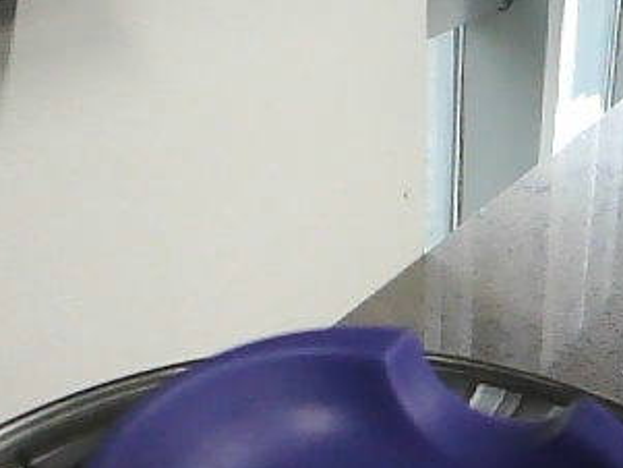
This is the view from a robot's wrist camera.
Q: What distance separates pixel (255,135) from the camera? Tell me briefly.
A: Pixel (255,135) lies at roughly 0.625 metres from the camera.
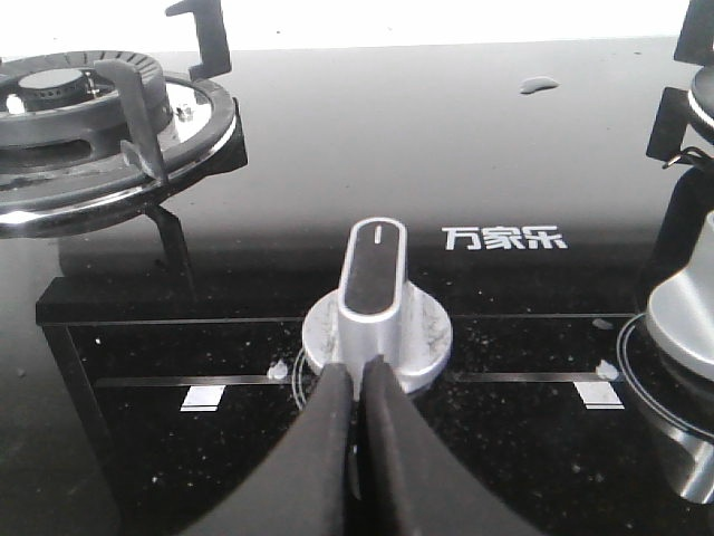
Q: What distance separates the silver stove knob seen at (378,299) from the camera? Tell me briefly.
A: The silver stove knob seen at (378,299) lies at roughly 0.132 metres from the camera.
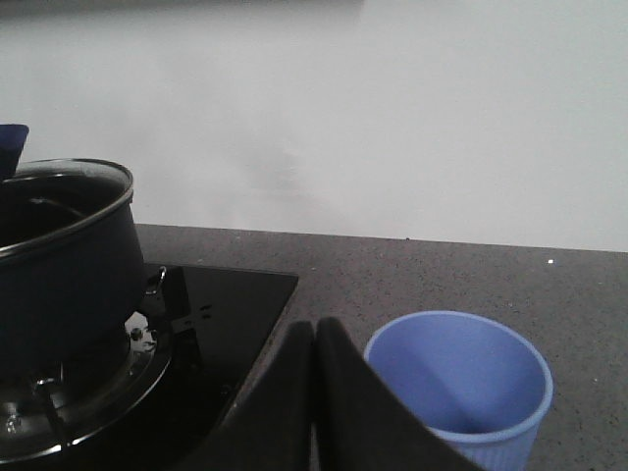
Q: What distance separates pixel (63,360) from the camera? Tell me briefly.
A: Pixel (63,360) lies at roughly 0.307 metres from the camera.
